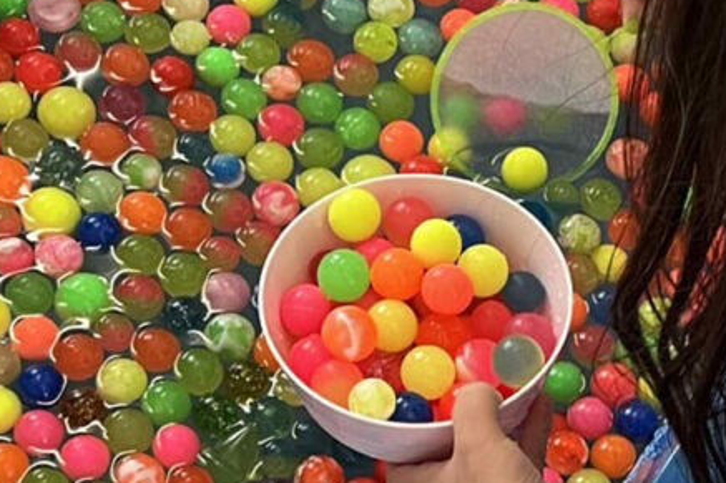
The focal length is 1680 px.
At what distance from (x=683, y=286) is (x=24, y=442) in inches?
16.2

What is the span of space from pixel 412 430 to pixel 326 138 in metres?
0.24

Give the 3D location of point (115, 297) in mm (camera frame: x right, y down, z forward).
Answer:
(-138, 31, 932)

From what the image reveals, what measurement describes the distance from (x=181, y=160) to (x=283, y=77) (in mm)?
79

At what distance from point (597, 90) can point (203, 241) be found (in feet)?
0.82

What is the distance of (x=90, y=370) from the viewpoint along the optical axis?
0.91 metres

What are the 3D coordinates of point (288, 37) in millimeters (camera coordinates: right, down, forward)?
(-45, -124, 1019)

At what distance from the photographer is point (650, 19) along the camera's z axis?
0.58 m

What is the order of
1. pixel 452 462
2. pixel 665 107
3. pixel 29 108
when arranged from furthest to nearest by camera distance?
pixel 29 108
pixel 452 462
pixel 665 107

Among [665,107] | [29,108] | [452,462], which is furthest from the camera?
[29,108]

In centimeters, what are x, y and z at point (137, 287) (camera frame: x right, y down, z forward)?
(-13, 3, 93)

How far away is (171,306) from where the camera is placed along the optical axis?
0.94 meters

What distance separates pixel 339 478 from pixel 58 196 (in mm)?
225

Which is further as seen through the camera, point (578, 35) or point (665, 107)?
point (578, 35)

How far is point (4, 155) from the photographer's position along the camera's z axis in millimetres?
960

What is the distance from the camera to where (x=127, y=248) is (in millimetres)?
939

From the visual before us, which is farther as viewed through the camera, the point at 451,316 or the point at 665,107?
the point at 451,316

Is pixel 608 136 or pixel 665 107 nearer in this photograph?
pixel 665 107

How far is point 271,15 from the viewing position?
1.02 m

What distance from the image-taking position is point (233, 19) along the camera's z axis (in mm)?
1012

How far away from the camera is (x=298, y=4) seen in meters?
1.03

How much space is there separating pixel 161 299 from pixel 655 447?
282 mm

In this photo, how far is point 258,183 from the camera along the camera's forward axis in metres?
0.98
